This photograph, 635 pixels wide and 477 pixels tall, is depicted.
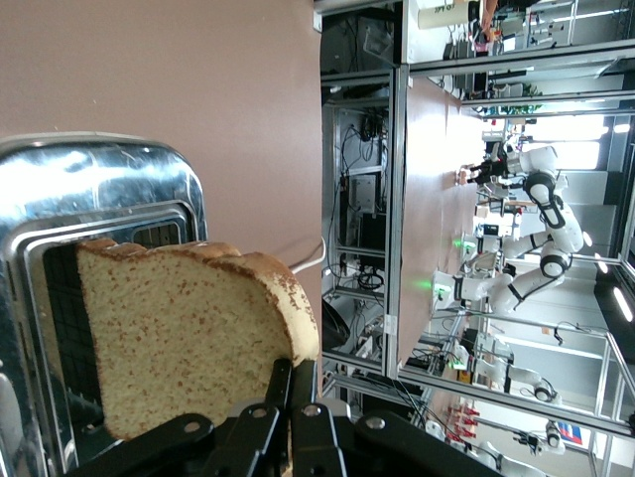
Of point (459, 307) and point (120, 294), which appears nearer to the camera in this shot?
point (120, 294)

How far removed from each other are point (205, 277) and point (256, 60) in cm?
52.4

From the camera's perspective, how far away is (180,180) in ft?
0.869

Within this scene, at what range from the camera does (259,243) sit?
65.0 cm

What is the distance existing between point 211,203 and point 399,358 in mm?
1264

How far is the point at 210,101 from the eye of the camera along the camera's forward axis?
0.525 metres

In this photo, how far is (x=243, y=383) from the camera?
0.171 m

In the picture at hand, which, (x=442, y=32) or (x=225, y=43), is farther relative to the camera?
(x=442, y=32)

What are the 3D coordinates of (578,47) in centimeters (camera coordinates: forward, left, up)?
(106.8, -72.8, 54.1)

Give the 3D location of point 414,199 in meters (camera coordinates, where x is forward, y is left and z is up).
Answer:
(1.502, -0.369, 0.160)

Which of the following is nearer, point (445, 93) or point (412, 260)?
point (412, 260)

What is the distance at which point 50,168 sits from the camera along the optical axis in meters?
0.193

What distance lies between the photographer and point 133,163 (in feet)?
0.765

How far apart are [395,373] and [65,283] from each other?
1.525 m

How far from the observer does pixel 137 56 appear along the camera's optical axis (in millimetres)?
422

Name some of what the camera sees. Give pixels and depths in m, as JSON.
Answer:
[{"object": "bread", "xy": [179, 327], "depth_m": 0.184}]

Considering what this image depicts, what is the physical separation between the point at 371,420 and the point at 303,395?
0.029m

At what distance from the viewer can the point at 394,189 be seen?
1.387 m
